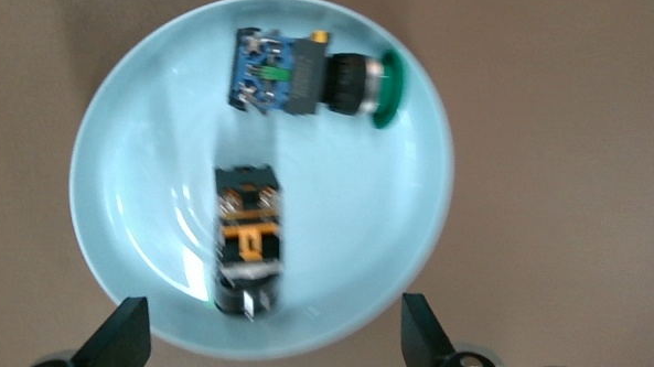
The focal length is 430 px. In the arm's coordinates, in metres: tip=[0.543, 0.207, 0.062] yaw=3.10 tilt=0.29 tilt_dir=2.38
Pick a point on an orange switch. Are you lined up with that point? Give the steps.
Orange switch: pixel (246, 237)
Spot straight below the gripper: (264, 255)
Error right in the image: about -0.007 m
Error up in the image: about 0.009 m
Image right, in the arm's axes = (cos(yaw), sin(yaw)) = (cos(3.10), sin(3.10)) = (-0.999, 0.042)
Image up, in the arm's axes = (-sin(yaw), cos(yaw)) = (-0.042, -0.999)
Move = error right * image right + error up * image up = -0.007 * (-0.999, 0.042) + 0.009 * (-0.042, -0.999) = (0.007, -0.009) m
New position = tip + move = (0.543, 0.207) + (0.007, -0.009) = (0.550, 0.198) m
Length of the move = sqrt(0.007^2 + (-0.009)^2) = 0.011 m
Lined up (within 0.02 m)? 0.011 < 0.02, so yes
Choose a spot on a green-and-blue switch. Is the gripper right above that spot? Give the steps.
Green-and-blue switch: pixel (301, 81)
Spot straight below the gripper: (264, 255)
Error right in the image: about 0.020 m
Error up in the image: about 0.079 m
Image right, in the arm's axes = (cos(yaw), sin(yaw)) = (cos(3.10), sin(3.10)) = (-0.999, 0.042)
Image up, in the arm's axes = (-sin(yaw), cos(yaw)) = (-0.042, -0.999)
Move = error right * image right + error up * image up = 0.020 * (-0.999, 0.042) + 0.079 * (-0.042, -0.999) = (-0.023, -0.078) m
New position = tip + move = (0.543, 0.207) + (-0.023, -0.078) = (0.520, 0.129) m
Length of the move = sqrt((-0.023)^2 + (-0.078)^2) = 0.081 m
Lined up (within 0.02 m)? 0.081 >= 0.02, so no
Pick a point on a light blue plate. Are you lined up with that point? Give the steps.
Light blue plate: pixel (367, 204)
Spot straight below the gripper: (264, 255)
Error right in the image: about 0.063 m
Error up in the image: about 0.004 m
Image right, in the arm's axes = (cos(yaw), sin(yaw)) = (cos(3.10), sin(3.10)) = (-0.999, 0.042)
Image up, in the arm's axes = (-sin(yaw), cos(yaw)) = (-0.042, -0.999)
Move = error right * image right + error up * image up = 0.063 * (-0.999, 0.042) + 0.004 * (-0.042, -0.999) = (-0.063, -0.001) m
New position = tip + move = (0.543, 0.207) + (-0.063, -0.001) = (0.480, 0.206) m
Length of the move = sqrt((-0.063)^2 + (-0.001)^2) = 0.063 m
Lined up (within 0.02 m)? 0.063 >= 0.02, so no
